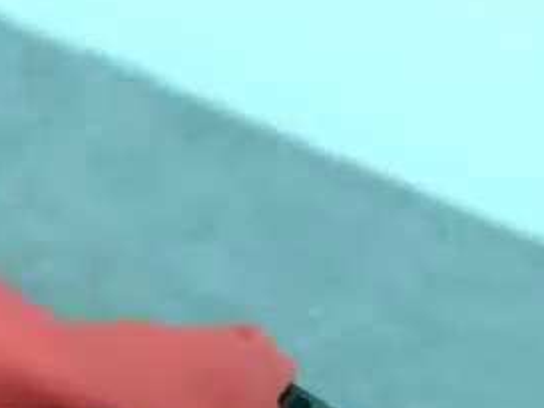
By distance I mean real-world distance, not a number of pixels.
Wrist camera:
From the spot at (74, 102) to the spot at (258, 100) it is 12.2 cm.
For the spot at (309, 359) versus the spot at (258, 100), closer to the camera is the spot at (309, 359).
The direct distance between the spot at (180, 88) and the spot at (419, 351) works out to 22.6 cm.
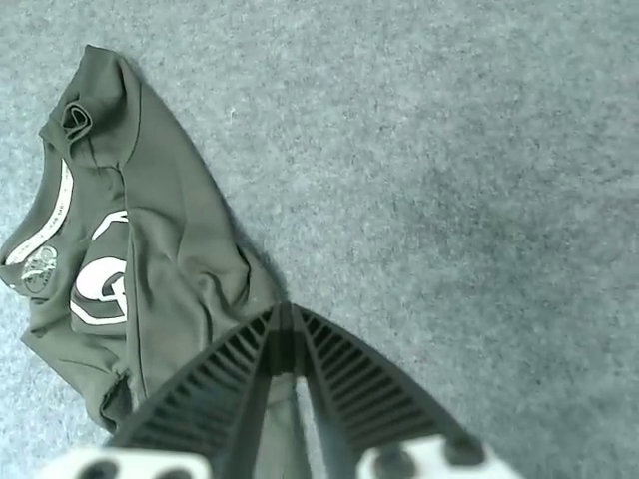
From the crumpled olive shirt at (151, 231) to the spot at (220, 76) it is 13.6 cm.
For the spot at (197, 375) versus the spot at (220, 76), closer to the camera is the spot at (197, 375).
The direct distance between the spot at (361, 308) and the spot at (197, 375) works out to 21.3 cm.
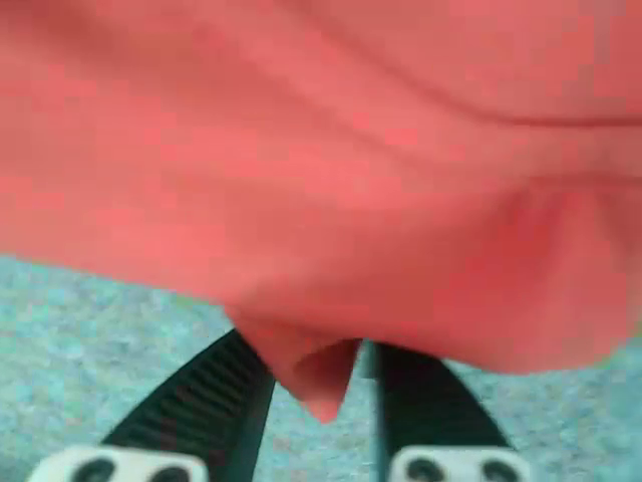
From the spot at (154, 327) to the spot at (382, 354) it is 6.8 cm.
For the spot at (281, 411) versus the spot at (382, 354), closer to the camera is the spot at (382, 354).
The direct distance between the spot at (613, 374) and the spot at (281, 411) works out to 10.0 cm.
